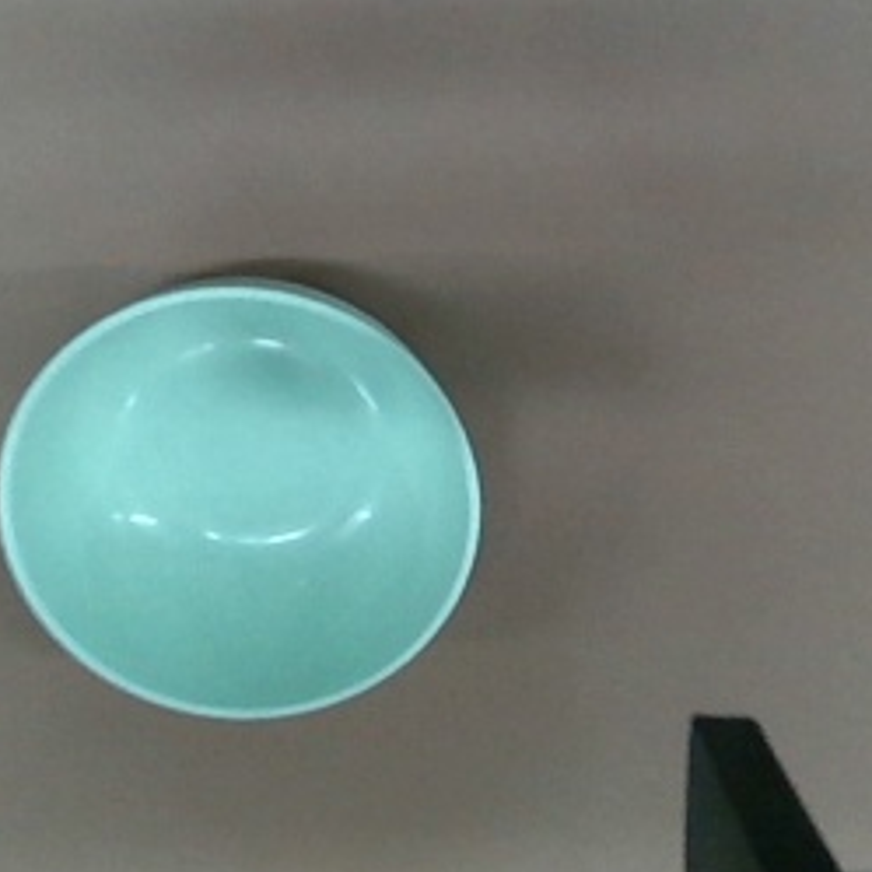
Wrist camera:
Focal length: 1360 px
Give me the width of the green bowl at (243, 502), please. Just about 5.3 inches.
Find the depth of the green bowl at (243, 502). It's roughly 16.8 inches from the lens.
